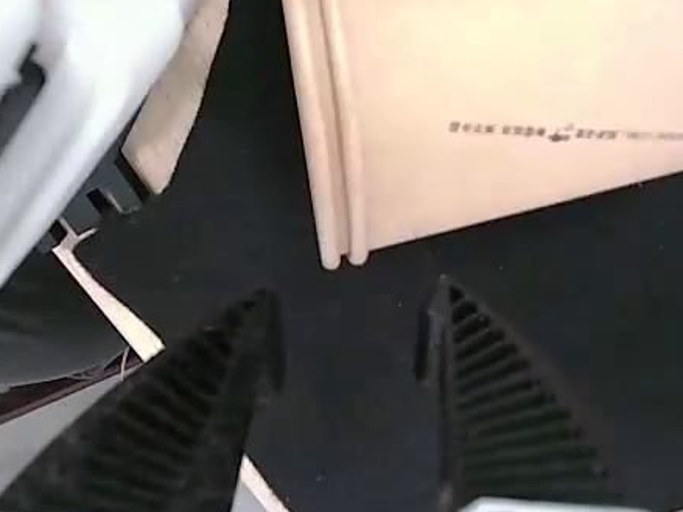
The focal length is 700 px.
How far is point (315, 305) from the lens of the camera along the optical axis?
0.22m

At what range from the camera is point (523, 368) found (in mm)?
109

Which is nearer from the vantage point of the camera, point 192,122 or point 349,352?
point 192,122

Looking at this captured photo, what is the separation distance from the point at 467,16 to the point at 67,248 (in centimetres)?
13.5

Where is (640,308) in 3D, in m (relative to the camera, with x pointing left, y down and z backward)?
(-0.090, 0.016, -0.222)

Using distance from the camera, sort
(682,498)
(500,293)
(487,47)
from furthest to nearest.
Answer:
(682,498), (500,293), (487,47)

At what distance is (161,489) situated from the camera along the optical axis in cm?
9.1

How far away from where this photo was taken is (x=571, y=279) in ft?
0.71

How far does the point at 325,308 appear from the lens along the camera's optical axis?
0.722 ft

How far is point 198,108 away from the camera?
18.2 centimetres

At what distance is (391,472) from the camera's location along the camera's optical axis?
10.28 inches

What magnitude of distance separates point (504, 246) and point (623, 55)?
8.3 cm

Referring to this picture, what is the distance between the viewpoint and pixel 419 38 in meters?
0.13

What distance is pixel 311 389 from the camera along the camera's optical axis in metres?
0.24

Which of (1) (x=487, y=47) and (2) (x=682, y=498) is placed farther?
(2) (x=682, y=498)

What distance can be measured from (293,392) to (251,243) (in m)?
0.06

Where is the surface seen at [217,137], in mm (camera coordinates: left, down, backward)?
(33, -32, -186)

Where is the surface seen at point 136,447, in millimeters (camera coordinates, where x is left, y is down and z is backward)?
(27, 25, -95)

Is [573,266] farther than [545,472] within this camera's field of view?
Yes

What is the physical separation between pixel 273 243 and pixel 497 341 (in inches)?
3.95

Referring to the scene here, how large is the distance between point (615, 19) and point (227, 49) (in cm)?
9.0

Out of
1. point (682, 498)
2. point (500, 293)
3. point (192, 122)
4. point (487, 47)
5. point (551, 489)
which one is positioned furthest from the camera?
point (682, 498)

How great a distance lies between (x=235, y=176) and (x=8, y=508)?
0.396 ft
